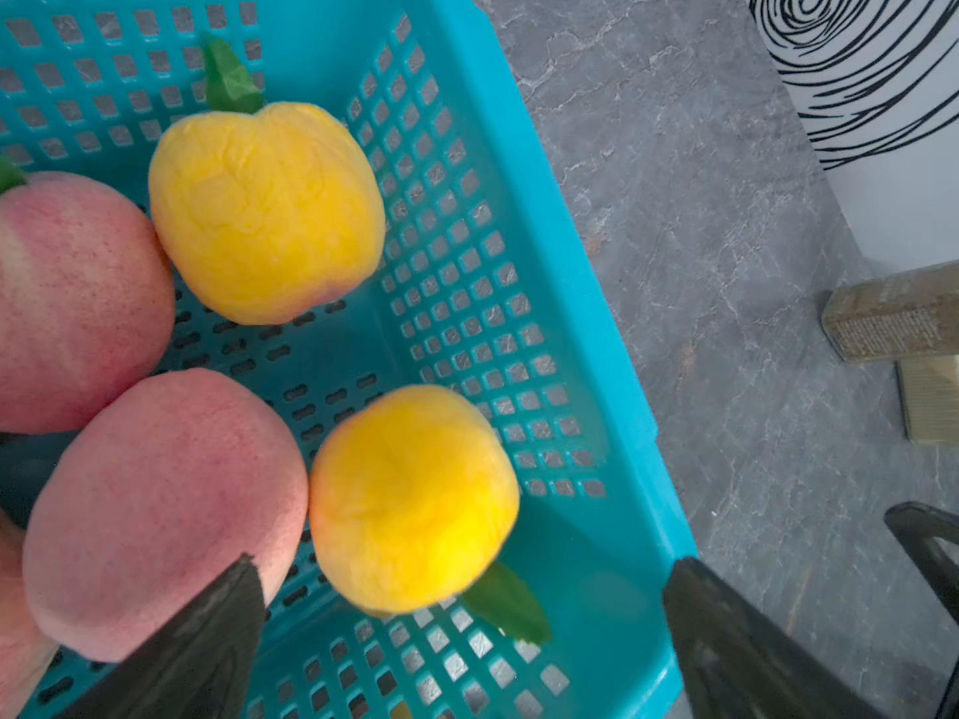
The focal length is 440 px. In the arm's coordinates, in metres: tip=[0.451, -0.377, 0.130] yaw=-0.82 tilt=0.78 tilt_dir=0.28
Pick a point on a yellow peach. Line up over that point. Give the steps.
Yellow peach: pixel (414, 499)
Going straight down, the gripper lands at: (405, 535)
Gap right in the picture ≈ 0.003 m
Gap up in the picture ≈ 0.009 m
Picture right, in the arm's axes = (cos(yaw), sin(yaw)) = (cos(-0.82), sin(-0.82)) = (0.682, -0.731)
Picture up, in the arm's axes = (-sin(yaw), cos(yaw)) = (0.731, 0.682)
Move = gap right × picture right + gap up × picture up = 0.003 × (0.682, -0.731) + 0.009 × (0.731, 0.682) = (0.009, 0.004) m
Target = tip + move = (0.451, -0.377) + (0.009, 0.004) = (0.460, -0.373) m
Length of the move = √(0.009² + 0.004²) = 0.010 m
Lined up before moving (within 0.02 m)? 0.010 < 0.02, so yes
